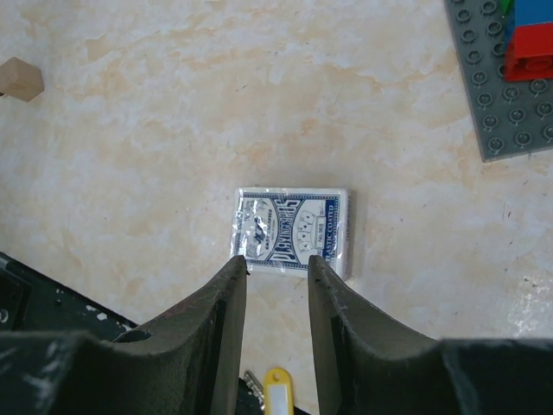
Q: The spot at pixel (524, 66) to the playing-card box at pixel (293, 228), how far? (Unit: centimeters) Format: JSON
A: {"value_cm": 18.3}
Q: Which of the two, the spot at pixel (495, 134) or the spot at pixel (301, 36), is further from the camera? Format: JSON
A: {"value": "spot at pixel (301, 36)"}
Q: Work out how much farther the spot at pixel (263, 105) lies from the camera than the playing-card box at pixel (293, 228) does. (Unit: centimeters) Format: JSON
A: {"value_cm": 4.5}
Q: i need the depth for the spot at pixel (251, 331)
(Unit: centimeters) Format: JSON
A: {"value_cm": 29.7}
